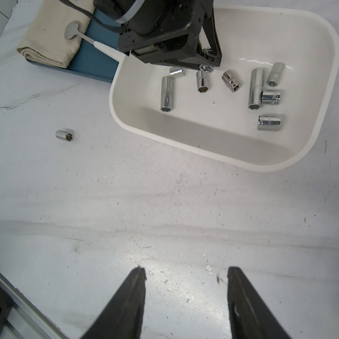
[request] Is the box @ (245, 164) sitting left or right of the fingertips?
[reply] Right.
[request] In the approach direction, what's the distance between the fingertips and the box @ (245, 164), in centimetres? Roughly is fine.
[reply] Approx. 11cm.
